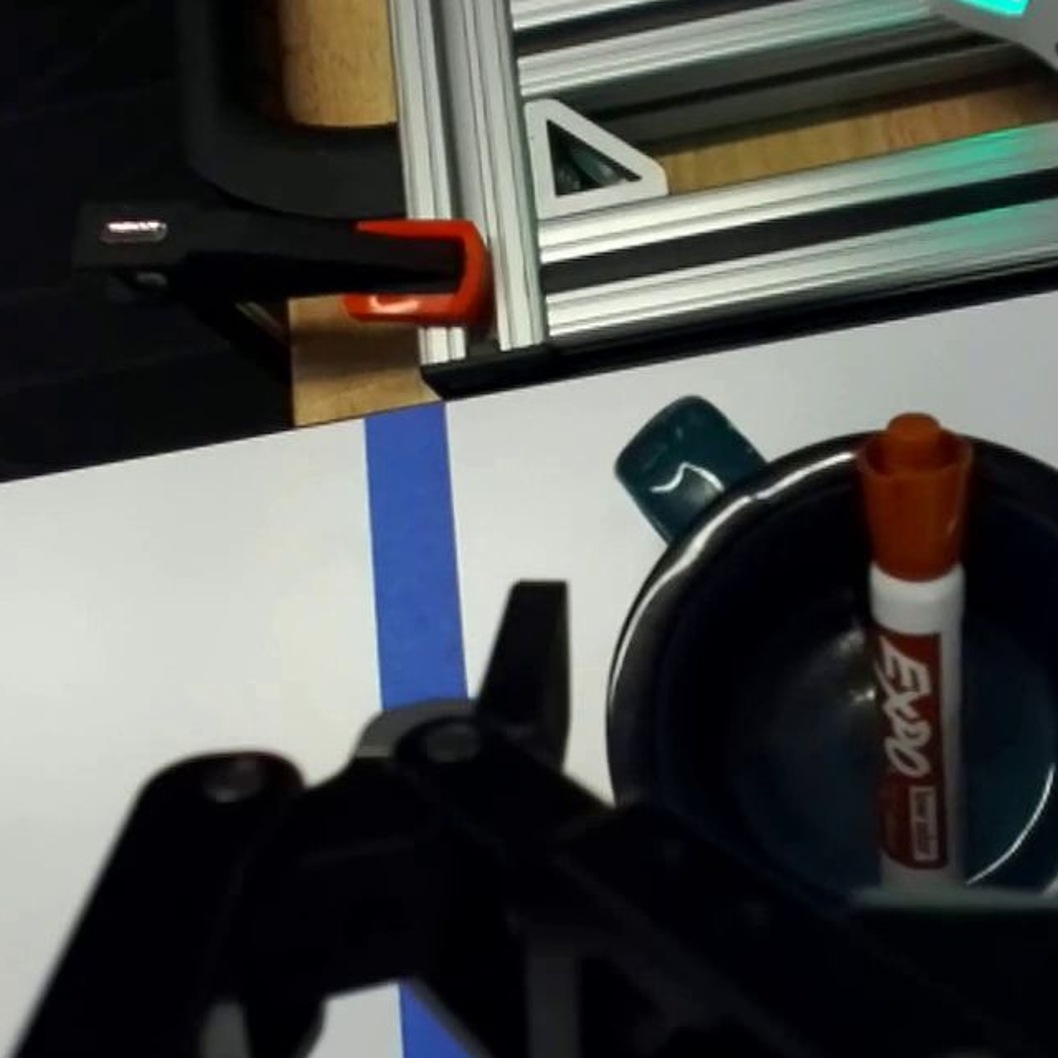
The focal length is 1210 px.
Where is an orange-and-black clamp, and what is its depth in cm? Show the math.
Pixel: (179, 251)
Endpoints: (74, 248), (489, 275)
Span in the image = √((489 − 74)² + (275 − 248)²) = 416 px
Physical span ≈ 10.9 cm
Distance from the camera = focal length × physical span ÷ span in the image = 1210 × 10.9 ÷ 416 = 31.7 cm
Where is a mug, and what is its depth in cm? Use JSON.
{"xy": [743, 718], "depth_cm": 27.2}
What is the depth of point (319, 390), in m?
0.378
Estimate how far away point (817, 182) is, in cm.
33.0
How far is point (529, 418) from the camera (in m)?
0.331
